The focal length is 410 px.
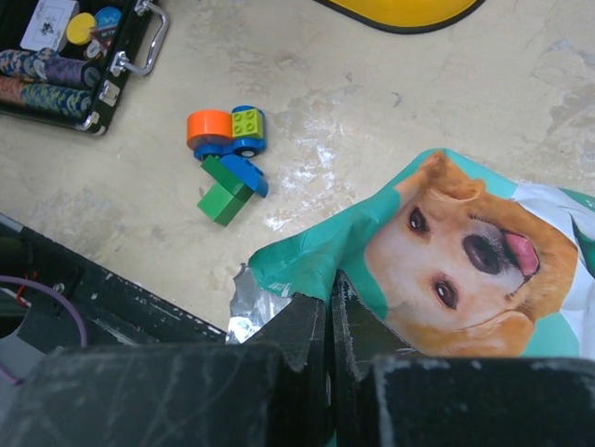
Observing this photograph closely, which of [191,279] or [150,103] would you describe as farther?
[150,103]

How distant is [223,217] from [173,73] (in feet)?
0.801

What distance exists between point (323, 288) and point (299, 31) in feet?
1.658

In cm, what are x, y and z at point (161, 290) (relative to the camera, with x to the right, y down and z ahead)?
(-16.9, 8.4, 52.0)

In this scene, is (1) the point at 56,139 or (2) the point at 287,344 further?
(1) the point at 56,139

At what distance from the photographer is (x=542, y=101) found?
428 mm

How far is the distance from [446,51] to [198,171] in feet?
1.134

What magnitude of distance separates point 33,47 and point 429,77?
1.936ft

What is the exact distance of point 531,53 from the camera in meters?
0.443

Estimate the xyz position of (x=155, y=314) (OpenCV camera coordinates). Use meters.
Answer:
(-0.174, 0.112, 0.513)

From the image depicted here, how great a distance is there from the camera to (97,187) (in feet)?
1.924

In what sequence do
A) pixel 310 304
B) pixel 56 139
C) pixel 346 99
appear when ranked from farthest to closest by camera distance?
1. pixel 56 139
2. pixel 346 99
3. pixel 310 304

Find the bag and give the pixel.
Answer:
(489, 251)

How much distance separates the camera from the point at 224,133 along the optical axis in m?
0.491

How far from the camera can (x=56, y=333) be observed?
543 millimetres

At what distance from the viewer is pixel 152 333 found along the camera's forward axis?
50.7 centimetres

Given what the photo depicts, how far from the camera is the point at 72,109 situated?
0.575 meters

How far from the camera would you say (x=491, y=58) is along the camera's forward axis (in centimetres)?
45.6
